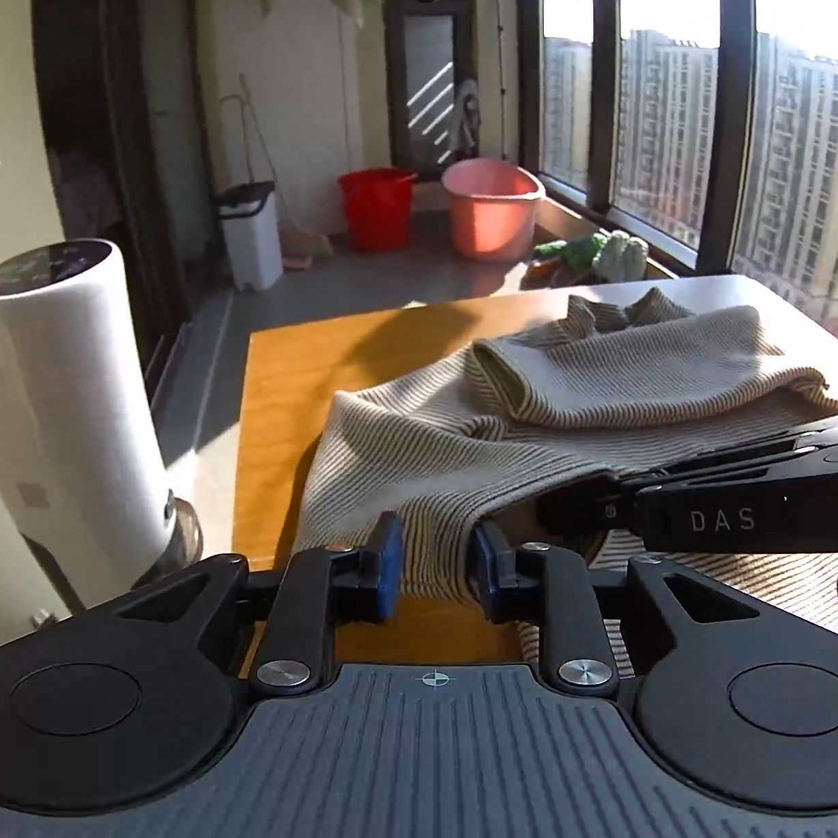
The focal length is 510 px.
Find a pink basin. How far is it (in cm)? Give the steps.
Pixel: (492, 209)
Edge pixels: (449, 209), (539, 209)
Apparent size = 539 − 449 = 90 px
Physical size ≈ 35.9 cm
Depth = focal length × physical size / apparent size = 510 × 35.9 / 90 = 203.4 cm
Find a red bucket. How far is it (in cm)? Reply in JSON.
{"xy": [375, 209], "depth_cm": 201.0}
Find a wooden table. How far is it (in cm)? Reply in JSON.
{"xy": [309, 373], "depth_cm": 40.4}
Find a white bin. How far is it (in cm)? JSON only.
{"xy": [251, 233], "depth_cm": 171.2}
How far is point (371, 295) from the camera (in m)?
1.759
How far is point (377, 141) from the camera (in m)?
2.170
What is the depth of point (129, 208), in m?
1.226
